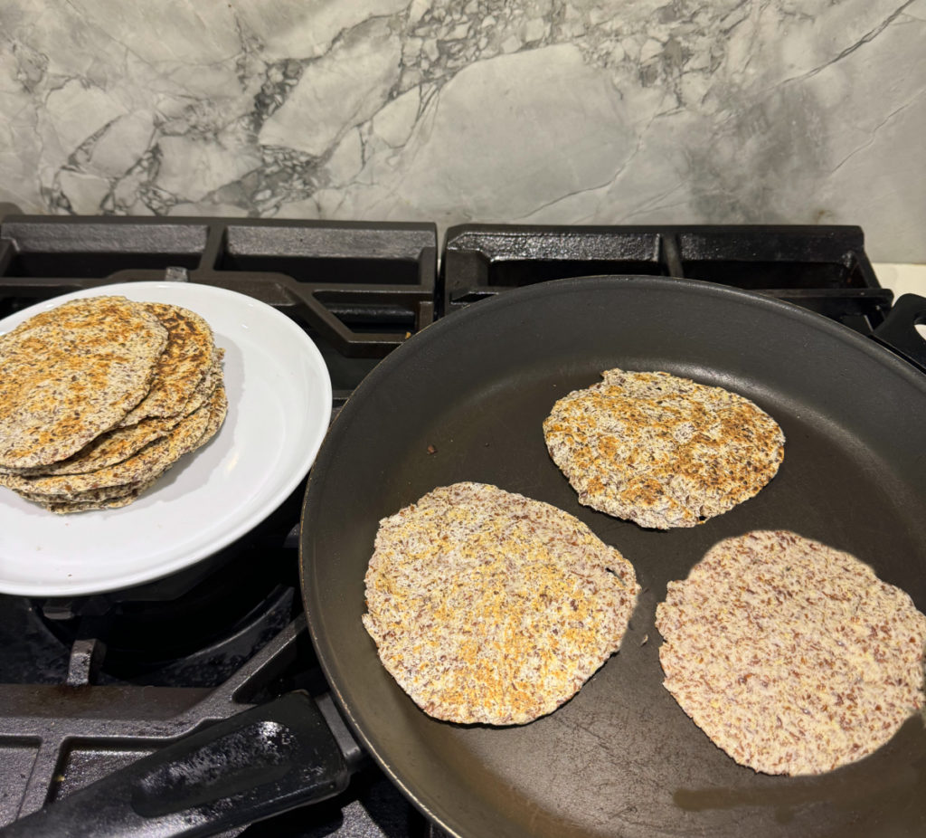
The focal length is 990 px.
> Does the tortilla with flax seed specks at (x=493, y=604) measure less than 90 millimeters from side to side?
nope
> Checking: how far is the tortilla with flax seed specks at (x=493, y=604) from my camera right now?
0.448 meters
